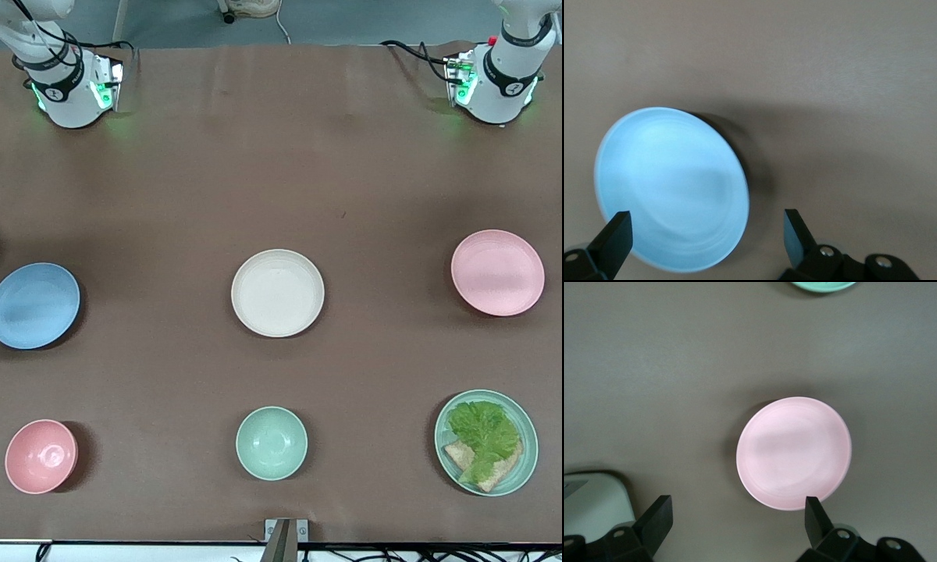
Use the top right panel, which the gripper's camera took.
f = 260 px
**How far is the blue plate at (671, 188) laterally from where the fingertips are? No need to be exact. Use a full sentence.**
The TCP must translate sideways to align with the blue plate at (671, 188), by 5 cm left.

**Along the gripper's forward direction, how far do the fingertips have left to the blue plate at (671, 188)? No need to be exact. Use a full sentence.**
Depth-wise, along the approach, the blue plate at (671, 188) lies in front of the fingers by 16 cm.

